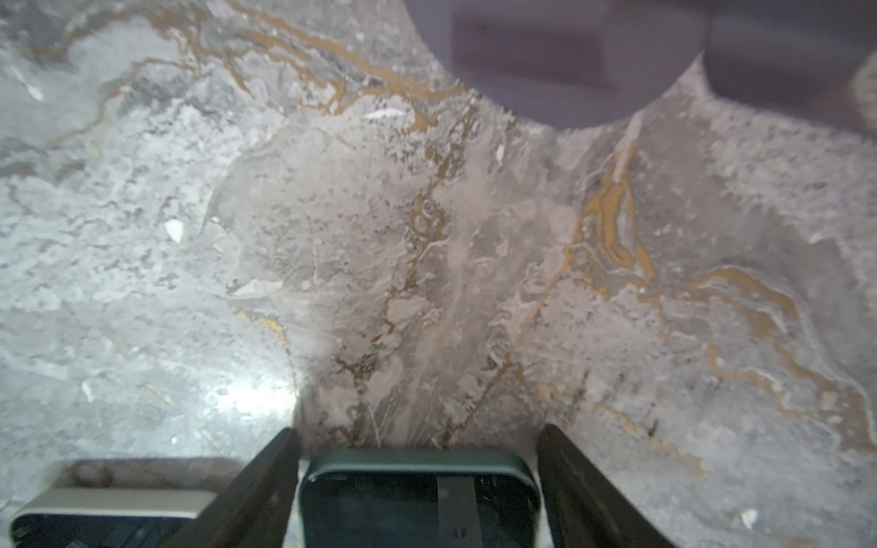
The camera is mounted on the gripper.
> In the camera view, which horizontal direction from the grey stand at x=546, y=62 is the gripper in?
Left
> If you start at the grey stand at x=546, y=62 and move toward the phone at x=417, y=503 in the picture, do you go down or up?
Down
